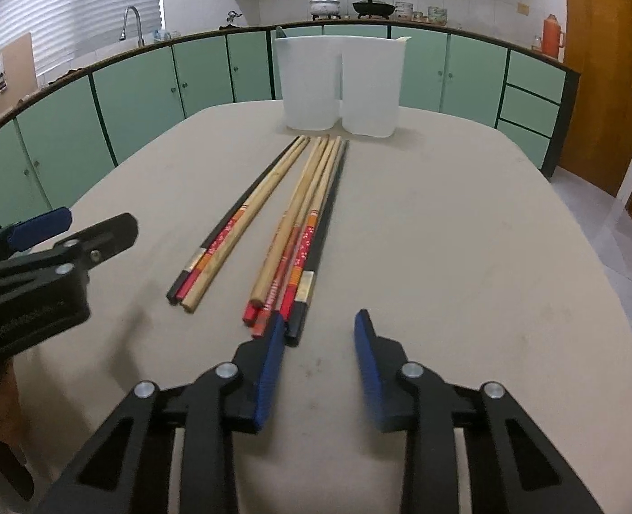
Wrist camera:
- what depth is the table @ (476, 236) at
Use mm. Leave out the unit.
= 171
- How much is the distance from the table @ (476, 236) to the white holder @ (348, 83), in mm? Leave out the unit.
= 219
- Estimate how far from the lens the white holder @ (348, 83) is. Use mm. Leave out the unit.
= 266
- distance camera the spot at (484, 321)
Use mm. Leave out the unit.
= 124
